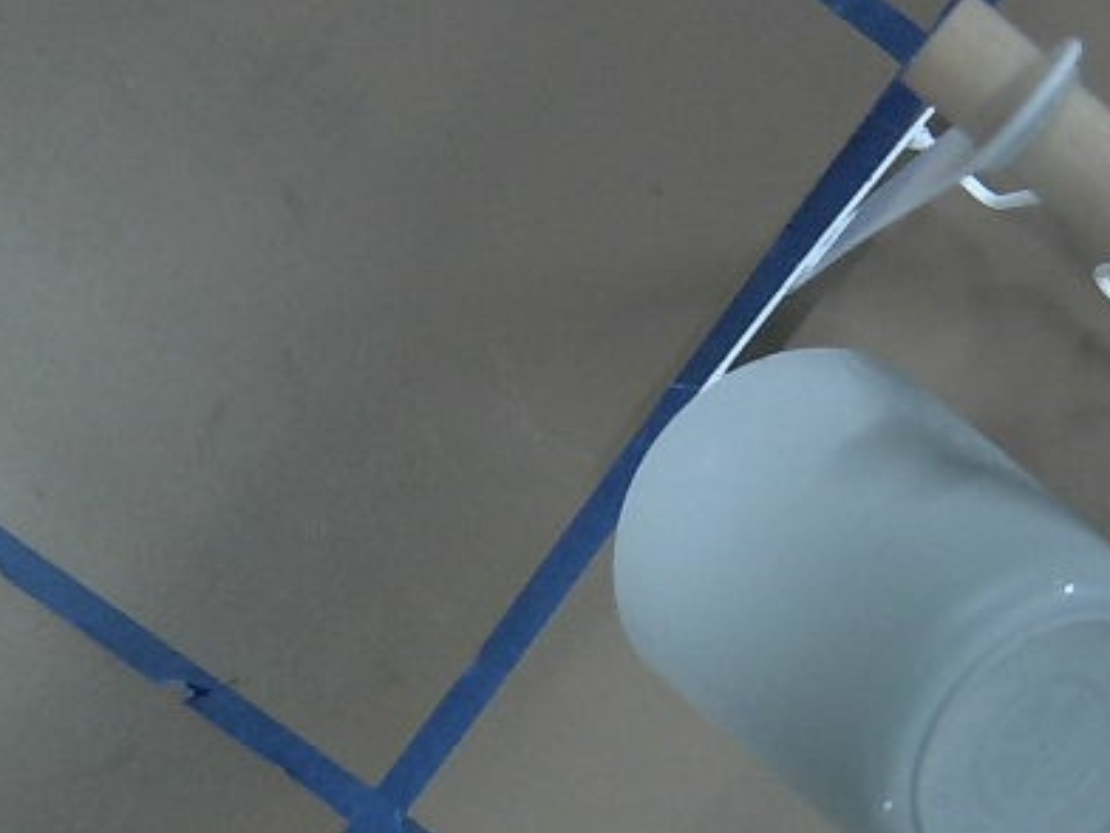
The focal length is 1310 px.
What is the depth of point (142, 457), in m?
0.326
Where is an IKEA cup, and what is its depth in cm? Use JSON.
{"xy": [845, 570], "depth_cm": 19.3}
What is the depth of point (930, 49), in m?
0.161
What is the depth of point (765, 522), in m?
0.207
